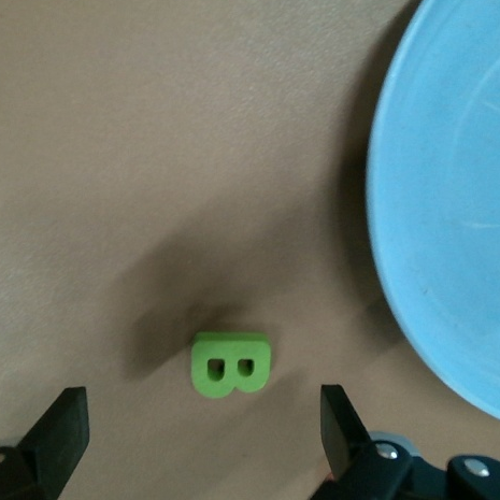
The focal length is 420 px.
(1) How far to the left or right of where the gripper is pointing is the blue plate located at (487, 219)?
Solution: 109 mm to the right
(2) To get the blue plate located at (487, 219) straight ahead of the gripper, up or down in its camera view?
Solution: Up
